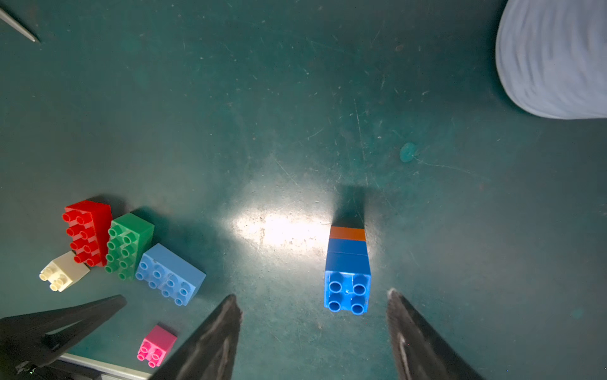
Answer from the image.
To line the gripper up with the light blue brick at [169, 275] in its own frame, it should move 15 cm left and 9 cm down.
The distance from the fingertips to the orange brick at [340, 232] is 10 cm.
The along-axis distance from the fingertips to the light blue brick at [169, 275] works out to 10 cm.
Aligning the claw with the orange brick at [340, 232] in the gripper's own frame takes 3 cm right and 3 cm down.
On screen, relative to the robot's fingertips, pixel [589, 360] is lower.
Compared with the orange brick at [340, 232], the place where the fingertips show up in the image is lower.
